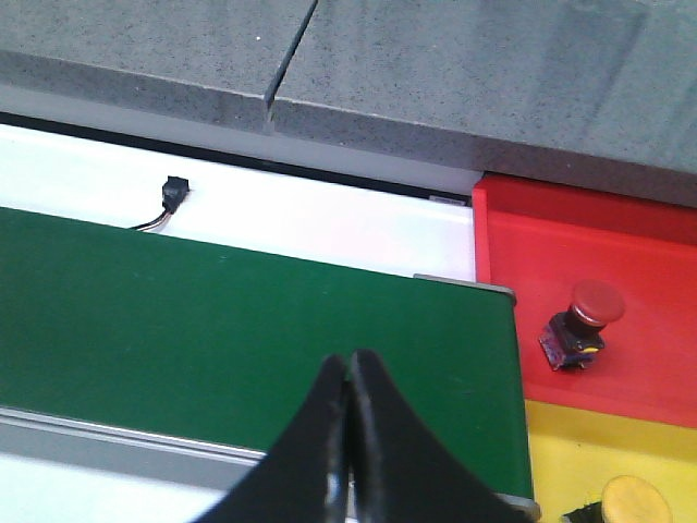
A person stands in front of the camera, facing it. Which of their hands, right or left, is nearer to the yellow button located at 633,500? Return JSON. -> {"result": "left"}
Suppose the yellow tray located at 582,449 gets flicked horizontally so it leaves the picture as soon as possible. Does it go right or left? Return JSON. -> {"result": "right"}
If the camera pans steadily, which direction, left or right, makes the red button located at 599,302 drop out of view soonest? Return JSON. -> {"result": "left"}
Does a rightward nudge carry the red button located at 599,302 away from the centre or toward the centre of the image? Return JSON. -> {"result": "away from the centre"}
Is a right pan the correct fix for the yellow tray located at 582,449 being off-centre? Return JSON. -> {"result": "yes"}
